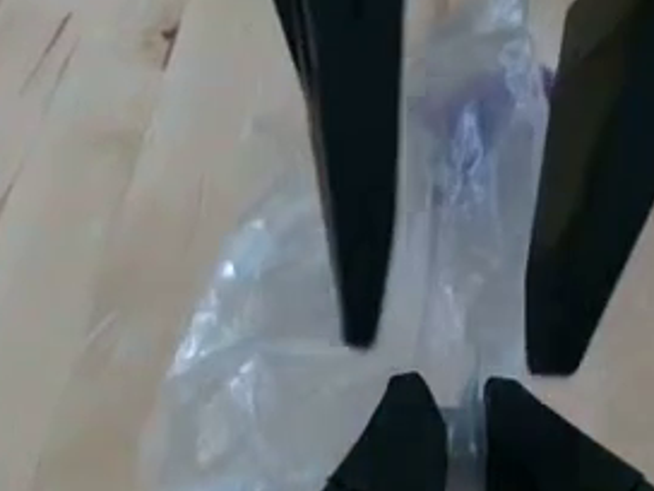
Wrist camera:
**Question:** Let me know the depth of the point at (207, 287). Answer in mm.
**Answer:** Estimated at 280 mm.

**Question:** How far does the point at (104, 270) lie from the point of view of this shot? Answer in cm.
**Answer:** I'd estimate 28.4 cm.

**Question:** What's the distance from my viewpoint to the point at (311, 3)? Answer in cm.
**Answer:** Estimated at 9.7 cm.

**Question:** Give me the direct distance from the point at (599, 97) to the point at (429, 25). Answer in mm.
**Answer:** Around 299 mm, point to point.

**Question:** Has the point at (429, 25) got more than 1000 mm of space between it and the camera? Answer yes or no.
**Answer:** No

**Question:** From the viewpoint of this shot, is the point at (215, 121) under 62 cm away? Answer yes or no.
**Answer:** Yes

